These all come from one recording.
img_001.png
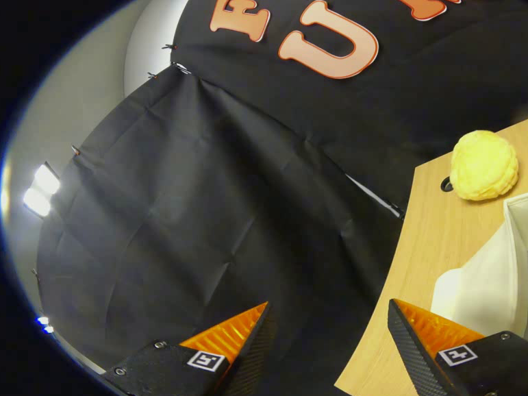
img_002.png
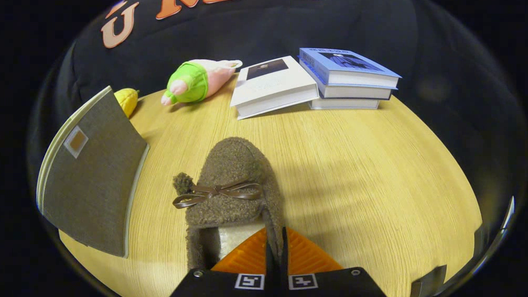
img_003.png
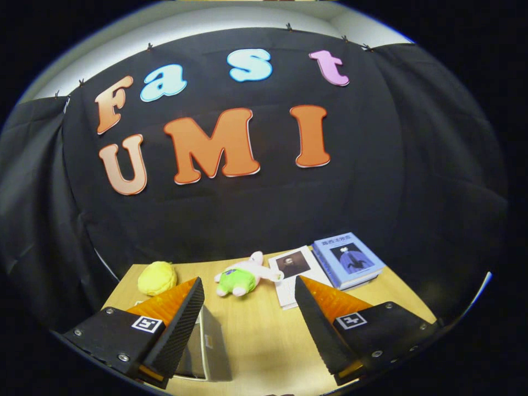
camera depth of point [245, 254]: 83.2 cm
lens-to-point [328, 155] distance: 73.5 cm
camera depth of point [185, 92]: 59.0 cm
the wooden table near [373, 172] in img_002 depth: 19.1 cm
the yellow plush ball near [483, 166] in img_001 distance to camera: 26.0 cm
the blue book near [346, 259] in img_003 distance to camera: 49.8 cm
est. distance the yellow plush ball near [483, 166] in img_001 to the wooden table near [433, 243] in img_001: 24.9 cm
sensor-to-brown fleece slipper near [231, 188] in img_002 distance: 13.3 cm
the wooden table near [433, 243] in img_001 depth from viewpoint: 40.6 cm
